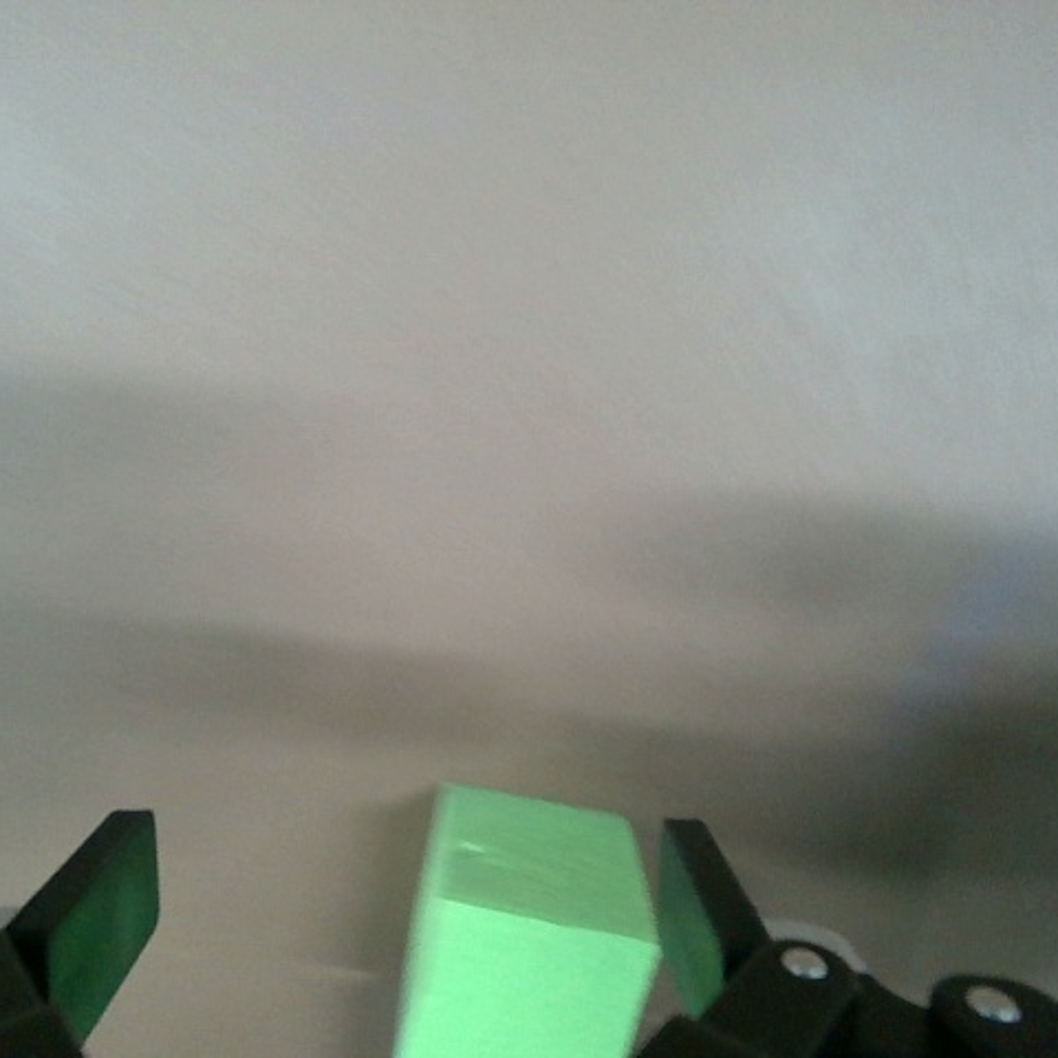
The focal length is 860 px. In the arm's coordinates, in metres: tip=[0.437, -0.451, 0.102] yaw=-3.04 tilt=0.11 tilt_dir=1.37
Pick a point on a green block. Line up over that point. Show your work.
Green block: at (527, 926)
Going straight down, the gripper lands at: (441, 669)
Offset right in the picture ≈ 0.025 m
Offset up in the picture ≈ -0.052 m
Picture right, in the arm's axes = (cos(yaw), sin(yaw)) = (cos(-3.04), sin(-3.04)) = (-0.995, -0.101)
Picture up, in the arm's axes = (-sin(yaw), cos(yaw)) = (0.101, -0.995)
Move = offset right · picture right + offset up · picture up = 0.025 · (-0.995, -0.101) + (-0.052) · (0.101, -0.995) = (-0.030, 0.049) m
Target = tip + move = (0.437, -0.451) + (-0.030, 0.049) = (0.407, -0.402) m
Length of the move = √((-0.030)² + 0.049²) = 0.057 m
Lined up before the move (within 0.02 m)? 0.057 ≥ 0.02, so no
